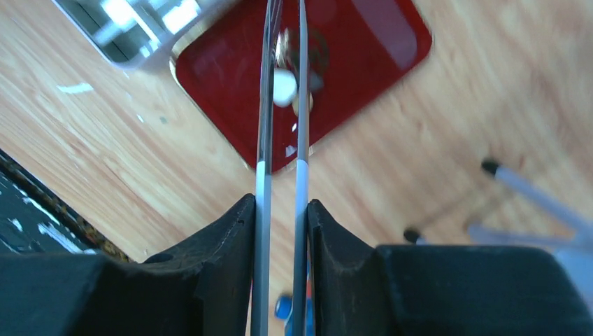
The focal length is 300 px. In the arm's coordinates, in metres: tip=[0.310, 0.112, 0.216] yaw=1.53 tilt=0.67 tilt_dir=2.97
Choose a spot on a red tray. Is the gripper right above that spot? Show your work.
Red tray: at (369, 35)
Where the gripper would land: (273, 145)
Gap right in the picture ~ 0.105 m
Gap up in the picture ~ 0.117 m
Picture right, in the arm's axes = (cos(yaw), sin(yaw)) = (cos(1.53), sin(1.53)) = (0.041, 0.999)
Picture up, in the arm's axes = (-sin(yaw), cos(yaw)) = (-0.999, 0.041)
Move = gap right * picture right + gap up * picture up = 0.105 * (0.041, 0.999) + 0.117 * (-0.999, 0.041) = (-0.113, 0.110) m
New position = tip + move = (0.310, 0.112) + (-0.113, 0.110) = (0.197, 0.222) m
Distance to move = sqrt((-0.113)**2 + 0.110**2) = 0.158 m
Lined up (within 0.02 m)? 0.158 >= 0.02, so no
